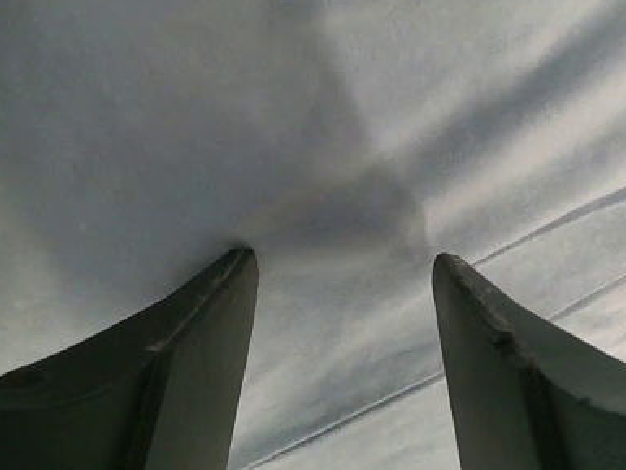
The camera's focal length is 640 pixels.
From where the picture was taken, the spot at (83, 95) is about 12.2 centimeters away.
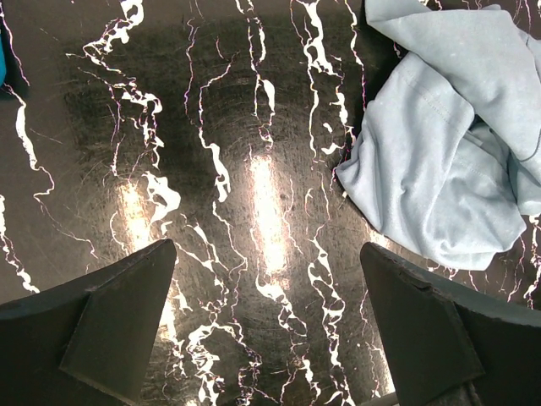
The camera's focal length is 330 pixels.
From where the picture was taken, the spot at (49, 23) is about 24.2 centimeters away.
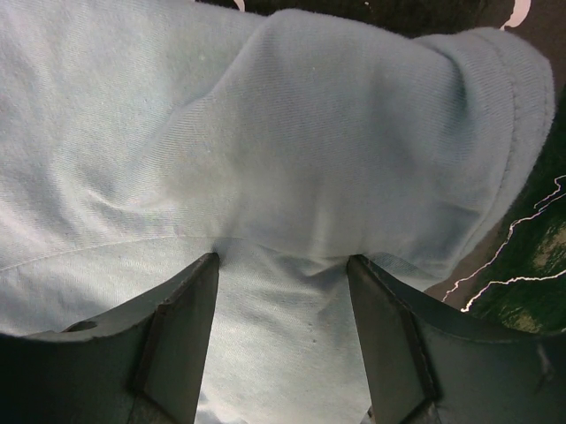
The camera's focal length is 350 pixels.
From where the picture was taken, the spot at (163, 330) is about 8.3 centimeters away.
